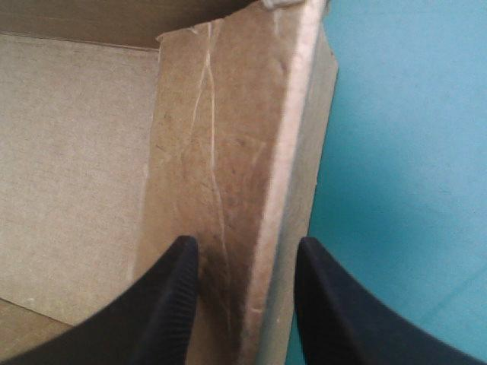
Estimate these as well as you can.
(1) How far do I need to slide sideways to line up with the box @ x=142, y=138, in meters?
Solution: Probably 0.057 meters to the left.
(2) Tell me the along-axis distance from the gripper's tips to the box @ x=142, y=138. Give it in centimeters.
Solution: Something like 9.7 centimeters.
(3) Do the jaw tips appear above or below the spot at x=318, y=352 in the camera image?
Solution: The jaw tips appear above the spot at x=318, y=352 in the camera image.
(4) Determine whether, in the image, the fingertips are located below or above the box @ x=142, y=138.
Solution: In the image, the fingertips are below the box @ x=142, y=138.
